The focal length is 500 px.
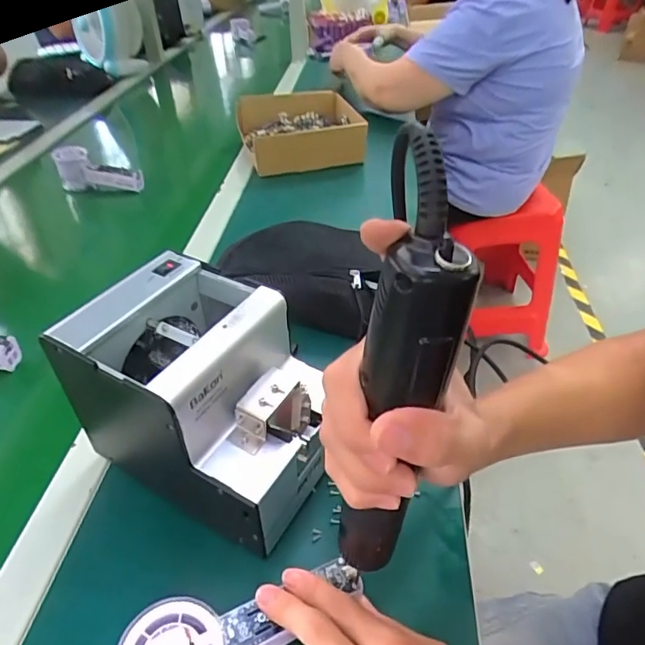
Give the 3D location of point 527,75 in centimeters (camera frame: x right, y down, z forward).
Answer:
(43.3, -52.2, 105.3)

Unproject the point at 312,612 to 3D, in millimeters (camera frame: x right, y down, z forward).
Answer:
(-6, 165, 284)

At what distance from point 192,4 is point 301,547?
2.511 metres

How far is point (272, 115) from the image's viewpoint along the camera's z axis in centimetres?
108.1

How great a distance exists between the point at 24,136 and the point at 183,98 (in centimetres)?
104.8

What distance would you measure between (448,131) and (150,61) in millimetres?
1158

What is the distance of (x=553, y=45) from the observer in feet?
3.403

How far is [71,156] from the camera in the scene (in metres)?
0.878

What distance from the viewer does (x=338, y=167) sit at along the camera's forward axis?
93.9 centimetres

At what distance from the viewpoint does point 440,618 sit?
32.5cm

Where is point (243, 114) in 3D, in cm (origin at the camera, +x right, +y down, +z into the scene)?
(-16.5, -43.6, 104.4)

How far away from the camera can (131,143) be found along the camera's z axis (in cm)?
165.8

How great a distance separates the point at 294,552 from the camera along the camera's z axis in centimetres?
37.8

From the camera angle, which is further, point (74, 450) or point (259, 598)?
point (74, 450)

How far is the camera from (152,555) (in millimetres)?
399

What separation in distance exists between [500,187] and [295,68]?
0.808 m

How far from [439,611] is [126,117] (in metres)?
1.688

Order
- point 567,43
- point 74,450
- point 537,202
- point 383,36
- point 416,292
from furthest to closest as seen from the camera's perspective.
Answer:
point 383,36 > point 537,202 > point 567,43 > point 74,450 > point 416,292

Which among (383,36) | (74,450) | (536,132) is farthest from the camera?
(383,36)

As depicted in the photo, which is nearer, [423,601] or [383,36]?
[423,601]

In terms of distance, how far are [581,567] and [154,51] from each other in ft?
6.455

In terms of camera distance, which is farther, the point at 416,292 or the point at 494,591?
the point at 494,591

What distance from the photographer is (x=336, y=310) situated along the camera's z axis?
1.773 ft
